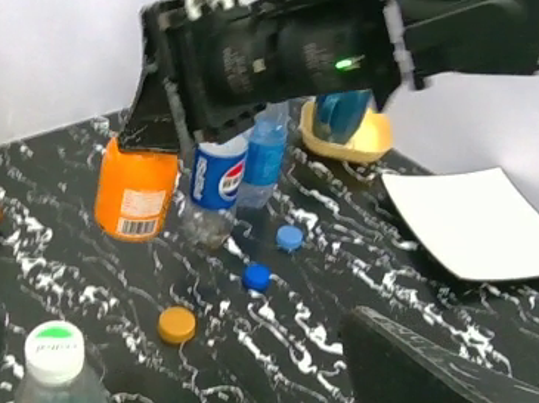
the orange bottle depth along approach from the fingertips: 10.0 inches
the cap seen at 56,343 observed depth: 12.4 inches
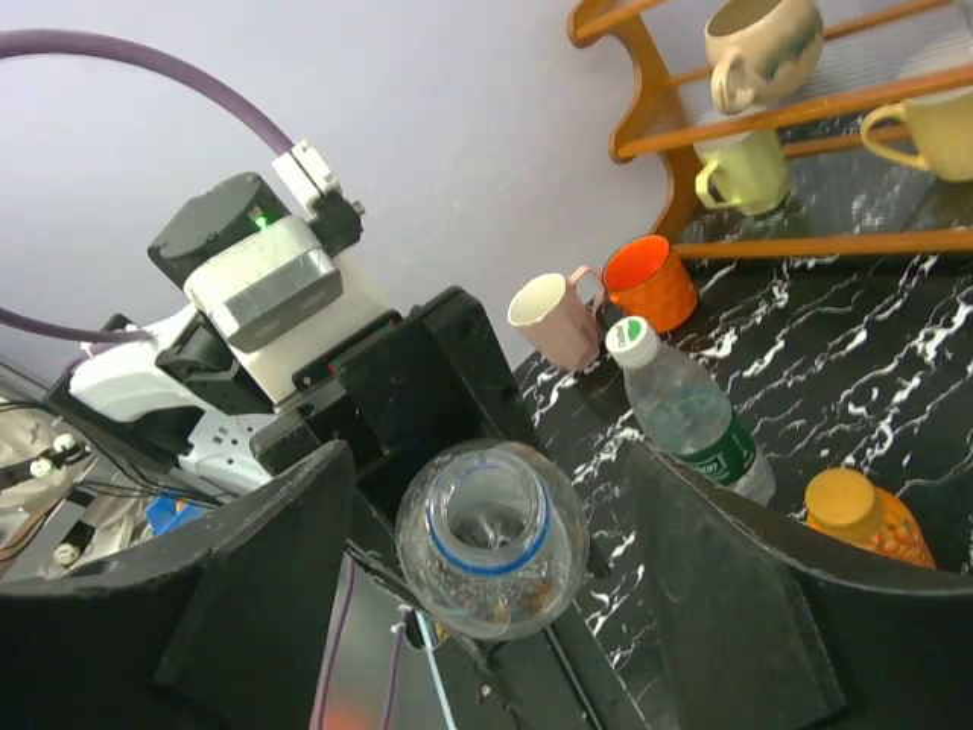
the cap seen at 633,342 depth along approach from the fingertips: 7.3 inches
the bottle seen at 849,508 observed depth: 13.9 inches
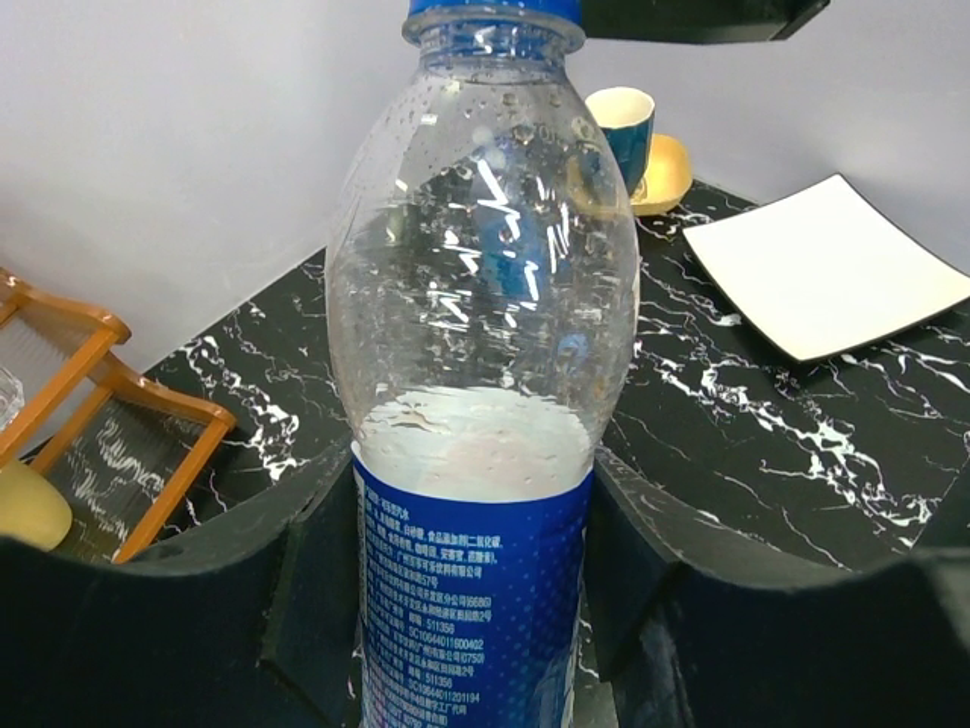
the translucent blue bottle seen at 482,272 observed depth: 3.7 inches
